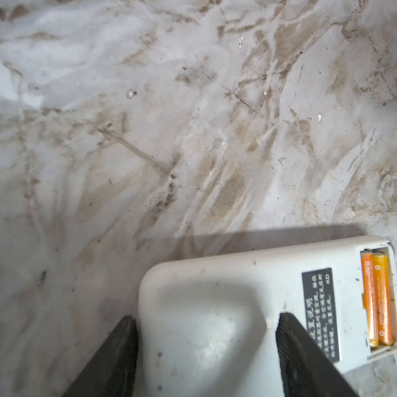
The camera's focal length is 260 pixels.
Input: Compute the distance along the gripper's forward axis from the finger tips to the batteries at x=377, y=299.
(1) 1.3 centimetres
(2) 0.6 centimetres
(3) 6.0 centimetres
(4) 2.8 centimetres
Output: (4)
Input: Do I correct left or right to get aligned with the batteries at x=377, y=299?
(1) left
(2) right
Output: (2)
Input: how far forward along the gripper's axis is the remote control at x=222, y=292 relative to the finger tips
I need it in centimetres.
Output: 0.9 centimetres
